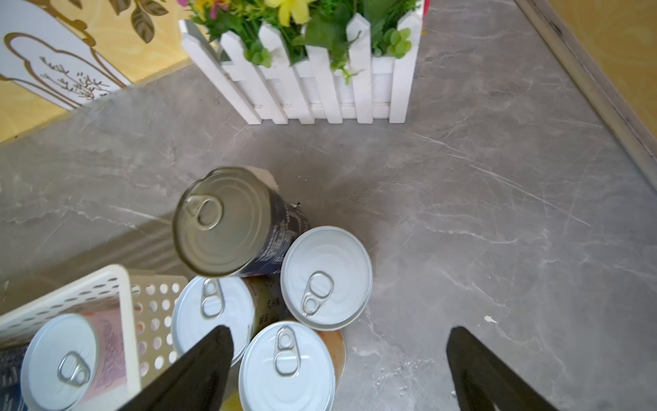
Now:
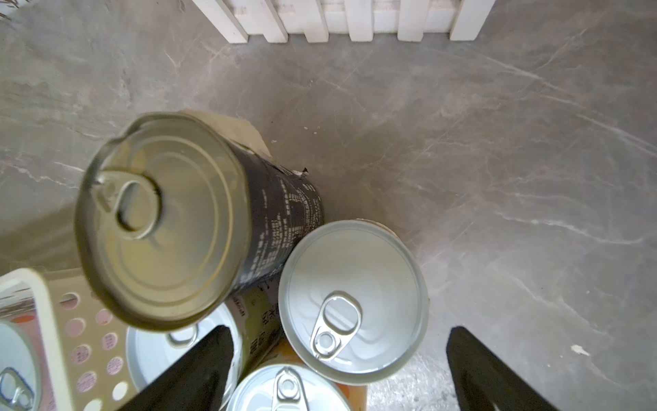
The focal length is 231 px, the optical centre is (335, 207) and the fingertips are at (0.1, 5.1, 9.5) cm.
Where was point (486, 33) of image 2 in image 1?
[411, 119]
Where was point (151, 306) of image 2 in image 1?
[210, 267]
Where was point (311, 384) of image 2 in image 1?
[301, 335]
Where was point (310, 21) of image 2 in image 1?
[302, 113]
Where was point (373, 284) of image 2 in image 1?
[340, 266]
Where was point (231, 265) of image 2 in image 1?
[258, 243]
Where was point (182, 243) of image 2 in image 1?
[232, 231]
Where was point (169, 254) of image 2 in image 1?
[224, 237]
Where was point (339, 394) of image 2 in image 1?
[320, 340]
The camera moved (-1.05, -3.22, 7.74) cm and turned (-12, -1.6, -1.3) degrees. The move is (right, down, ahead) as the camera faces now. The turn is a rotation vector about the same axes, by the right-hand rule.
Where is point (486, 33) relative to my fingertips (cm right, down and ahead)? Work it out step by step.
Match in image 1: (411, 119)
Lens distortion: small
With the camera's turn undone = (411, 119) rotated by (12, 1.6, 1.3) degrees = (430, 59)
Shift in x = 430 - 486 = -56 px
Pixels from centre = 430 - 335 = 95 px
Depth = (focal length * move right - pixels from centre * move ahead) / shift = (231 * (-1.05) - 95 * 7.74) / (-56) = (-242.55 - 735.3) / (-56) = -977.85 / (-56) = 17.5 cm
Right of the camera ~ 11.5 cm
Down from the camera ~ -12.3 cm
From the fingertips = (right, down, depth) - fingertips = (11.5, -12.3, 17.5) - (0.1, 5.1, 9.5) = (11.4, -17.4, 8.0) cm
Between the fingers? no
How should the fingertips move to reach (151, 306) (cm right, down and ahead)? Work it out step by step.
Match in image 1: (210, 267)
Lens distortion: small
With the camera's turn undone = (210, 267) rotated by (12, 1.6, 1.3) degrees = (221, 214)
Shift in y = 214 - 306 = -92 px
Pixels from centre = 214 - 207 = 7 px
Depth = (focal length * move down - pixels from centre * move ahead) / shift = (231 * (-3.22) - 7 * 7.74) / (-92) = (-743.82 - 54.18) / (-92) = -798 / (-92) = 8.7 cm
Right of the camera ~ -6.9 cm
Down from the camera ~ 3.5 cm
From the fingertips = (right, down, depth) - fingertips = (-6.9, 3.5, 8.7) - (0.1, 5.1, 9.5) = (-7.0, -1.6, -0.8) cm
Between the fingers? no
